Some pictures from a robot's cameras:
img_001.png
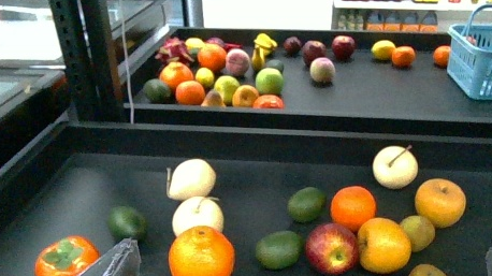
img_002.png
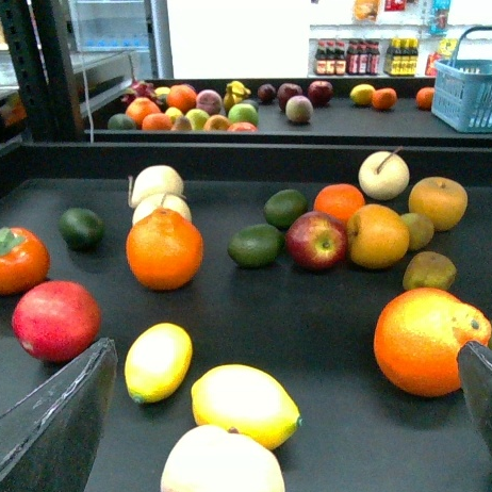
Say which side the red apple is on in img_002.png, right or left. left
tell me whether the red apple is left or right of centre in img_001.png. right
